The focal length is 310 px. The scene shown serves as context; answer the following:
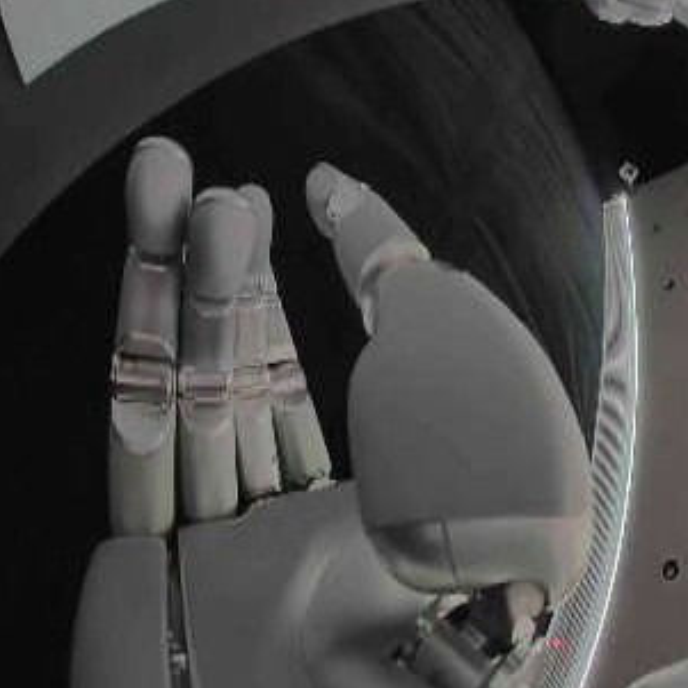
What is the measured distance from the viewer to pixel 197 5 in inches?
6.07

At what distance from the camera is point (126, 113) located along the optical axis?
0.188 m

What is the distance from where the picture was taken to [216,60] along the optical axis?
0.231 metres

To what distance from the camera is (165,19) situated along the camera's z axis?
0.142 metres

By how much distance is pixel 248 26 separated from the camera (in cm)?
22.2

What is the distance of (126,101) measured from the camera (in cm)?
17.8

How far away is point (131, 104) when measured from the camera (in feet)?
0.605
